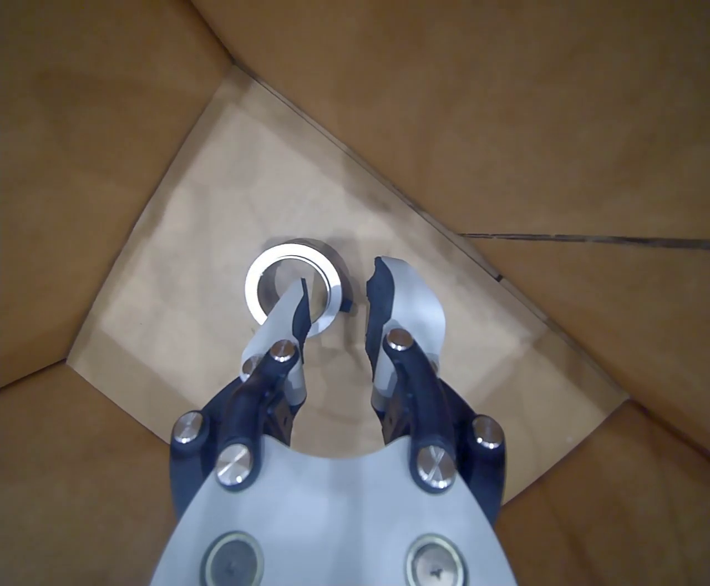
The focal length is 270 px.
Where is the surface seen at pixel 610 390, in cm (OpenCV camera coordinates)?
(15.7, 6.4, 14.3)

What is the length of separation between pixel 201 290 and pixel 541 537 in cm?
23.7

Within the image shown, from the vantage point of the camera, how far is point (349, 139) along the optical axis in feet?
0.403

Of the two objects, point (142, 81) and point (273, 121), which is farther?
point (273, 121)

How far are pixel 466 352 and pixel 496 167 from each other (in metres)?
0.110

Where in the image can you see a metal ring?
(255, 281)

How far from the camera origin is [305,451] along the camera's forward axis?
0.163 meters

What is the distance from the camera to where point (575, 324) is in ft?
0.386

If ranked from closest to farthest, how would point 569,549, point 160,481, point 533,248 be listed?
1. point 533,248
2. point 569,549
3. point 160,481

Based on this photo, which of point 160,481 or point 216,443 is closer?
point 216,443

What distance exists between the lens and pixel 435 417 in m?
0.066

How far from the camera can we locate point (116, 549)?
0.112 meters

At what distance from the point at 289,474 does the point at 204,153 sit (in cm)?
14.8

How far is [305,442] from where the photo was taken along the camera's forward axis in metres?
0.162

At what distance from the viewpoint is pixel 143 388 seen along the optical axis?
16.3cm

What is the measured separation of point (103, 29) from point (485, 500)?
6.63 inches

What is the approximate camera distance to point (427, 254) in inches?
5.40

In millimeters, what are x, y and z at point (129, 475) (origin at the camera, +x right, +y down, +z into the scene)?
(-125, 111, 142)
